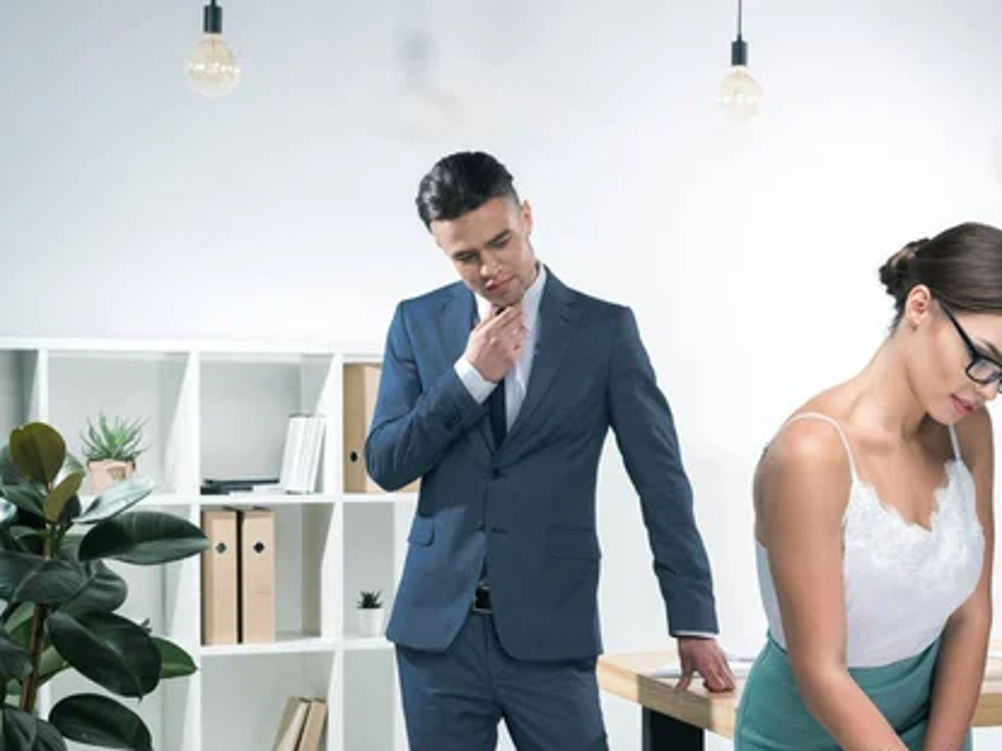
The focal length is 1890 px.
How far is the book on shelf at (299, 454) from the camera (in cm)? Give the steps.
Endpoints: (309, 414), (298, 494)
Physical span ~ 22.0 cm
Apparent span = sqrt((309 - 298)**2 + (494 - 414)**2) = 81 px
Depth = focal length * physical span / apparent span = 1890 * 22.0 / 81 = 513.3 cm
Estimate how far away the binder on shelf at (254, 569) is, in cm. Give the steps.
Endpoints: (257, 509), (257, 644)
Physical span ~ 36.2 cm
Apparent span = 644 - 509 = 135 px
Depth = focal length * physical span / apparent span = 1890 * 36.2 / 135 = 506.8 cm
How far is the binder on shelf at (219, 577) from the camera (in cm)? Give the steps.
Endpoints: (219, 510), (220, 645)
Physical span ~ 35.9 cm
Apparent span = sqrt((220 - 219)**2 + (645 - 510)**2) = 135 px
Depth = focal length * physical span / apparent span = 1890 * 35.9 / 135 = 502.6 cm
